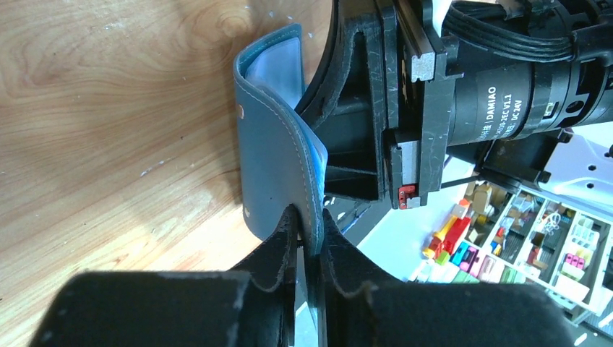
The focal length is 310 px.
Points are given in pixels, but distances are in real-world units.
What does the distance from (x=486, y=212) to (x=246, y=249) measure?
4.711 meters

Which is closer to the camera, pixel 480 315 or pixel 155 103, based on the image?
pixel 480 315

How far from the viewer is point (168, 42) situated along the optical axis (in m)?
0.134

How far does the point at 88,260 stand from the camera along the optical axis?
0.148 meters

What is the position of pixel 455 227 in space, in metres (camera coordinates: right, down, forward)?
(0.383, 0.136, 0.835)

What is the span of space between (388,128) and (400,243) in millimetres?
486

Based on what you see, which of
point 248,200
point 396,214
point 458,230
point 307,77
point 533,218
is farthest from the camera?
point 533,218

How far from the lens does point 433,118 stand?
113mm

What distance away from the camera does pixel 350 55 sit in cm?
10.6

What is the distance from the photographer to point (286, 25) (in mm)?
173

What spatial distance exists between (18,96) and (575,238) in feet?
17.170

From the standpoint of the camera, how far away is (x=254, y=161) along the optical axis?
0.497 feet

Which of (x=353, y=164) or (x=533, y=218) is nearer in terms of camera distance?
(x=353, y=164)

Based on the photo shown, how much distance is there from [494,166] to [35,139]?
0.425m

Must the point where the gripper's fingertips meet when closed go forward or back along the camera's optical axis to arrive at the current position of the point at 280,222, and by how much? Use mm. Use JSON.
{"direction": "back", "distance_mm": 30}

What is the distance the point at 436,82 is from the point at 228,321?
9.6 cm

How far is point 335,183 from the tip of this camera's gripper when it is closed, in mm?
35

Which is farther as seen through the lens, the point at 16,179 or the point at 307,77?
the point at 307,77

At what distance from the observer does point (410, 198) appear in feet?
0.497

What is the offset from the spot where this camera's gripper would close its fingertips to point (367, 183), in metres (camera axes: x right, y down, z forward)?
(0.032, -0.014, 0.023)

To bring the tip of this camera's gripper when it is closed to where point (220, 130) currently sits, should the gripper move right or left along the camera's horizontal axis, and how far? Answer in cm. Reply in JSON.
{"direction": "left", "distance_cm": 5.0}

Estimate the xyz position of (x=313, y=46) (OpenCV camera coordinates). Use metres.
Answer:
(0.001, -0.084, 0.201)

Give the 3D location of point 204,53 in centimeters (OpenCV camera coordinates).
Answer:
(-5.1, -5.9, 14.9)

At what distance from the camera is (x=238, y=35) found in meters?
0.158

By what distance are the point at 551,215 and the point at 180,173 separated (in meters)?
5.143

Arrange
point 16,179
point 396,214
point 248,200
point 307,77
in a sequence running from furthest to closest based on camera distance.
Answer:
point 396,214, point 307,77, point 248,200, point 16,179

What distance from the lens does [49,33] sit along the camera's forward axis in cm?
10.5
